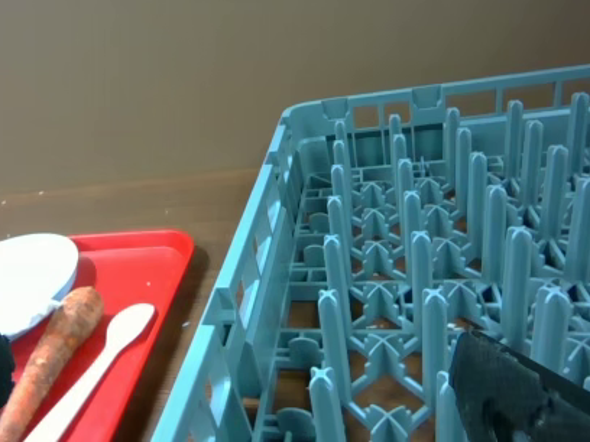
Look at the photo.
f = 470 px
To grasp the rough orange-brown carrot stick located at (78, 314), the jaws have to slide left.
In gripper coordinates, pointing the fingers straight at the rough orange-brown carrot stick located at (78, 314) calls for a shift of 123 mm to the left and 183 mm down.
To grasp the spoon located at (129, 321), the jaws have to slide left.
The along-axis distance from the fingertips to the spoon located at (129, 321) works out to 238 mm.
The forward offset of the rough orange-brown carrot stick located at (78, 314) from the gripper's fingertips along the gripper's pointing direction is 226 mm.
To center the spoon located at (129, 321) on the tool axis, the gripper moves 86 mm to the left and 201 mm down.
